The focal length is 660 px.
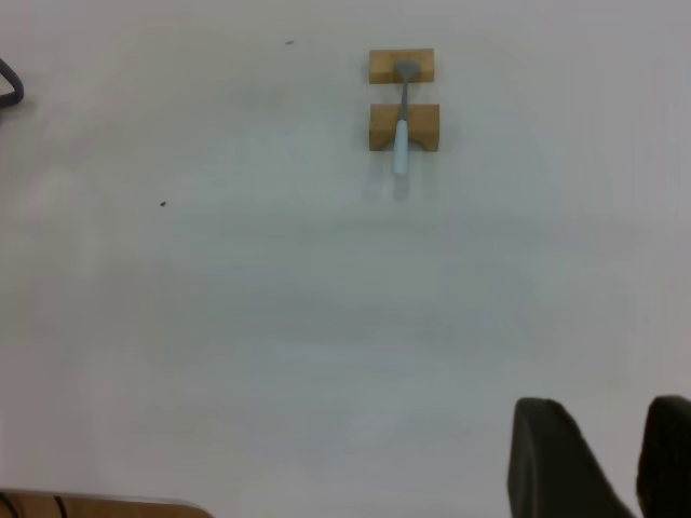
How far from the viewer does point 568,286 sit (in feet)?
1.68

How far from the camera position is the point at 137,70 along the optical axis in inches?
25.45

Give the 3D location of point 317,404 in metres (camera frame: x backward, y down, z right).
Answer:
(-0.477, 0.101, -0.016)

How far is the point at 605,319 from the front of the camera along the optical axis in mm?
499

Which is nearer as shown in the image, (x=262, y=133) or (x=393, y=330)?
(x=393, y=330)

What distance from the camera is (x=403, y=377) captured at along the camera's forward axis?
0.48 metres

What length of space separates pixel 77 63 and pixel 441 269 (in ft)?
1.37

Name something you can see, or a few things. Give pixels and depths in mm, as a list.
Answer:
- spoon [400,134]: 535 mm

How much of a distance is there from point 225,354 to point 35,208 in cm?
22.3

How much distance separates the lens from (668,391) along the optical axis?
471 mm

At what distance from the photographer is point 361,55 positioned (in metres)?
0.64

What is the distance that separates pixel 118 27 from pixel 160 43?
0.173 feet

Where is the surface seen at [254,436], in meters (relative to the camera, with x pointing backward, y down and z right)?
(-0.468, 0.122, -0.061)

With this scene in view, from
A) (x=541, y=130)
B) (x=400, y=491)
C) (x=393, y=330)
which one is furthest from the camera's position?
(x=541, y=130)

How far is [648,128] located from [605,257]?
14.2cm

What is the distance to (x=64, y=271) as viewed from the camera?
540 millimetres

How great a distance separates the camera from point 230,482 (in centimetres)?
45.4

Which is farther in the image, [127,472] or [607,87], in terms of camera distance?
[607,87]
